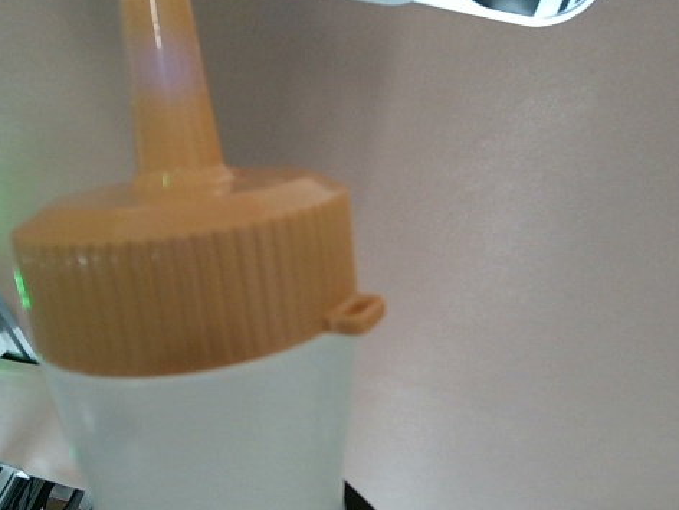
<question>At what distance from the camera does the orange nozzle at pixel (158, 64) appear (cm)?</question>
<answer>11.0 cm</answer>
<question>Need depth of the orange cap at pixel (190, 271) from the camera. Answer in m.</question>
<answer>0.079 m</answer>
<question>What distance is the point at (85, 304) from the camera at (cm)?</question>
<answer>7.8 cm</answer>
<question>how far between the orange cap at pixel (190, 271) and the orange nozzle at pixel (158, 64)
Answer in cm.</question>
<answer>5.3 cm</answer>
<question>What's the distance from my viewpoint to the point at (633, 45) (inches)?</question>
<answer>9.0 in</answer>
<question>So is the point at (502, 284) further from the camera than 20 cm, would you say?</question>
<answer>yes</answer>
